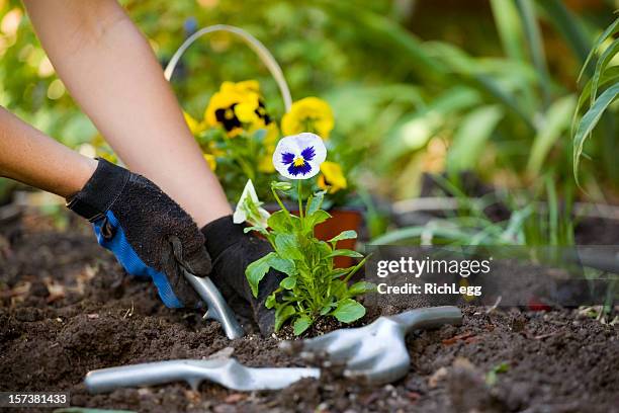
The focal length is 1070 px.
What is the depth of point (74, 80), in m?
1.327
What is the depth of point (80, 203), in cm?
117.4
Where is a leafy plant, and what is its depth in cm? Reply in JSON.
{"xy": [300, 244], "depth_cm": 114.7}
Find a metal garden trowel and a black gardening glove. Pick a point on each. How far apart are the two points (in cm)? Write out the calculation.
Metal garden trowel: pixel (195, 375), depth ≈ 105.1 cm
Black gardening glove: pixel (144, 231), depth ≈ 119.9 cm
Difference across the image ≈ 15.7 cm
Depth difference = 119.9 − 105.1 = 14.8 cm
Distance = √(difference across the image² + depth difference²) = √(15.7² + 14.8²) = 21.6 cm
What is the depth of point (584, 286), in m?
1.385
